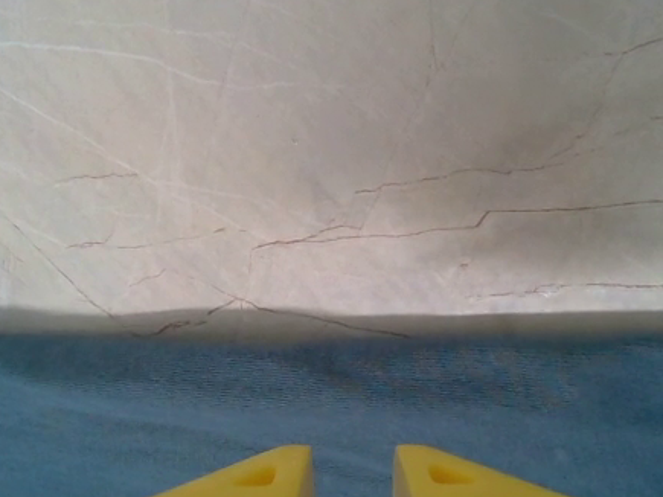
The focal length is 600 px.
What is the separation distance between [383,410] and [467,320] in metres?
0.030

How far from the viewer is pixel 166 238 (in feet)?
0.461

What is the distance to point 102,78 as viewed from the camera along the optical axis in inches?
5.05

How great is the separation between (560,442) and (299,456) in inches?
2.61

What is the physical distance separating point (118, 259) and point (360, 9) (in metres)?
0.085

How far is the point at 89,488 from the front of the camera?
0.184 meters

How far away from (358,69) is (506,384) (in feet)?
0.228

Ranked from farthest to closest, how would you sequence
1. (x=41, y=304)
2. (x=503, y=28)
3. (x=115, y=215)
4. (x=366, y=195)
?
(x=41, y=304) > (x=115, y=215) > (x=366, y=195) > (x=503, y=28)

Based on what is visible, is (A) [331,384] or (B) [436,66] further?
(A) [331,384]

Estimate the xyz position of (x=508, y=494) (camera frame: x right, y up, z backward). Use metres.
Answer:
(0.021, -0.030, -0.072)

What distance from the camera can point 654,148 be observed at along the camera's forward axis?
0.098 meters

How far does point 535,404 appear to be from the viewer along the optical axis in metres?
0.122

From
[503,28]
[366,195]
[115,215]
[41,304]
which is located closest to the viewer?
[503,28]

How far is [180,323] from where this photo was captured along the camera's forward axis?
0.150 meters

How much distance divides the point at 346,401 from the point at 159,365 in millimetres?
51

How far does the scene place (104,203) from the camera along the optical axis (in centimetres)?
14.2

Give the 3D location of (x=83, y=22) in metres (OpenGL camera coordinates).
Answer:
(-0.051, 0.047, -0.124)

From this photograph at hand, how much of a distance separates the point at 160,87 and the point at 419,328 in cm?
7.4

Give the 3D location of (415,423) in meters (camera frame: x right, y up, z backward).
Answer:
(0.019, -0.039, -0.133)

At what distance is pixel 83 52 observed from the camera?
128 millimetres

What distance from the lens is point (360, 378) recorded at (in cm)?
13.4

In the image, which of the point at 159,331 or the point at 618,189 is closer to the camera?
the point at 618,189

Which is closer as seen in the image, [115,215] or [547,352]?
[547,352]
